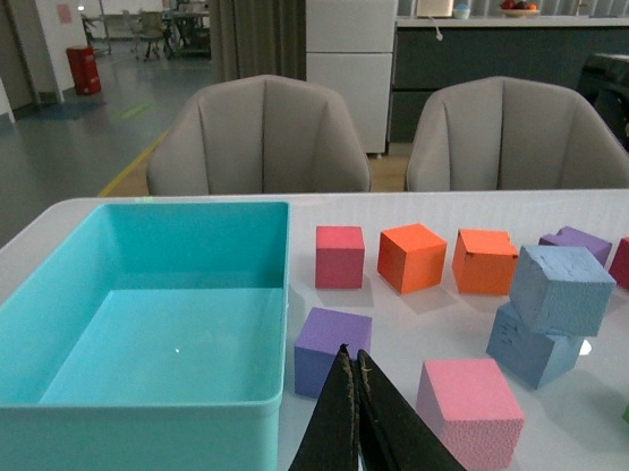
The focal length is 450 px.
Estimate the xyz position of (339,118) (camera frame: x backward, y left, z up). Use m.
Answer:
(-0.988, -0.053, 0.252)

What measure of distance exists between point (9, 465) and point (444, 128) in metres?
0.964

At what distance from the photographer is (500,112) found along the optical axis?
1.062m

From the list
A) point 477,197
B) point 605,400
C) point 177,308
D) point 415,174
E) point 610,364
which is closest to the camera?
point 605,400

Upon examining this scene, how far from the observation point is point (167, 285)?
576 millimetres

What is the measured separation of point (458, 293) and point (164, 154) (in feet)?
2.201

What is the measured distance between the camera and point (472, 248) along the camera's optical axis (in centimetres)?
54.4

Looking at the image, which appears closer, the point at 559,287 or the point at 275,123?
the point at 559,287

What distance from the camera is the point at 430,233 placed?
0.572m

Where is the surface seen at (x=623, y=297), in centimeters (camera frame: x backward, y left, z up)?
(-56.6, -38.3, -7.7)

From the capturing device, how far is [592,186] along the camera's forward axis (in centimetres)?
99.2

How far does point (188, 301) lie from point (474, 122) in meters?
0.788

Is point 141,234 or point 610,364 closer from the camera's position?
point 610,364

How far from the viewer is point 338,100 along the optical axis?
1.019 metres

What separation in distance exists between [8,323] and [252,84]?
2.661 feet

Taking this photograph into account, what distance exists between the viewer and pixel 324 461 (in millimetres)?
66

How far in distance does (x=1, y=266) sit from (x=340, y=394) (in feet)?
2.296

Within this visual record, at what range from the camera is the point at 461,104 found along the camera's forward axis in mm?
1039

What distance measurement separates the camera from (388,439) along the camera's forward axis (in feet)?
0.231

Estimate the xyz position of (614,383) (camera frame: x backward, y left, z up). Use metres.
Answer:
(-0.436, -0.289, -0.143)

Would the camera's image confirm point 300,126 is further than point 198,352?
Yes

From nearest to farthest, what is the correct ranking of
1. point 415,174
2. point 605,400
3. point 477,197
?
point 605,400 < point 477,197 < point 415,174

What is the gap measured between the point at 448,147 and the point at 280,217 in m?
0.601
